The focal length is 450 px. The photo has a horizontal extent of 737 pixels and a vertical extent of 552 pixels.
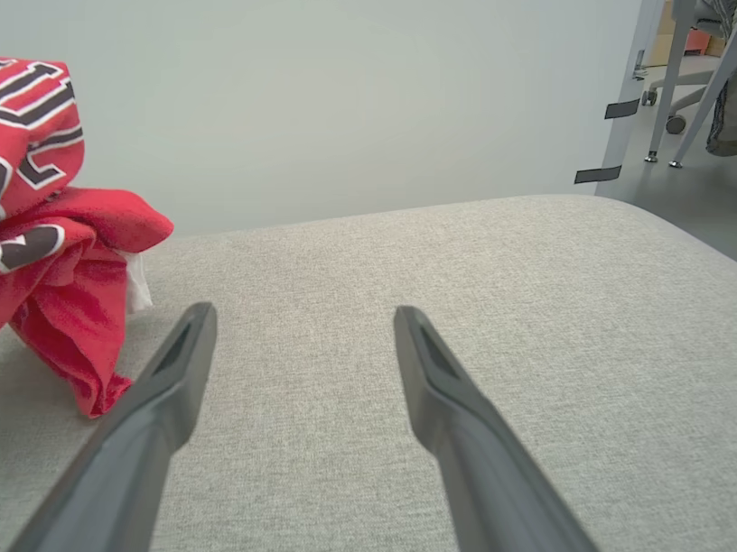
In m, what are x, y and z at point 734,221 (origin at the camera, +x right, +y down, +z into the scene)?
(0.902, -0.136, 1.242)

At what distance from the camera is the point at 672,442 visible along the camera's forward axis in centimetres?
23.2

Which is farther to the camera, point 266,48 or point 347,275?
point 266,48

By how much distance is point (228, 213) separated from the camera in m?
0.663

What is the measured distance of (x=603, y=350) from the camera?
0.929 feet

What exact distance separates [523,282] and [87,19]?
577 millimetres

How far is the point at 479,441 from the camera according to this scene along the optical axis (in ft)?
0.249

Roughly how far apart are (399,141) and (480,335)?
42.1cm

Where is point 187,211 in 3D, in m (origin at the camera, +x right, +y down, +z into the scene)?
(-0.279, -0.101, 0.651)

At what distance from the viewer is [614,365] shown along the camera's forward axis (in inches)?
10.76

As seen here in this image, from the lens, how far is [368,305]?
31.5cm

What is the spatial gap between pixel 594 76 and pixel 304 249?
0.492m

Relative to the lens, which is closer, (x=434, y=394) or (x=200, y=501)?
(x=434, y=394)

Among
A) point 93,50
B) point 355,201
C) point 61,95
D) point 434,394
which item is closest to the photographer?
point 434,394

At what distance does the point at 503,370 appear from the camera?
0.266 meters

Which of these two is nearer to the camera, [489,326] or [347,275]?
[489,326]

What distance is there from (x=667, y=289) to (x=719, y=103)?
139.7 cm

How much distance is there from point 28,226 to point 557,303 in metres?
0.312

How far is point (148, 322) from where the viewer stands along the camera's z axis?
0.296 m

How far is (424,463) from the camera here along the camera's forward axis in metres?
0.216

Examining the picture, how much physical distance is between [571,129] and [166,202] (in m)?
0.595

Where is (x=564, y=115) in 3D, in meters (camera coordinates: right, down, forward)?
(0.265, -0.222, 0.660)

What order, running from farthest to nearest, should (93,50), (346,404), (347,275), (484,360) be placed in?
(93,50), (347,275), (484,360), (346,404)
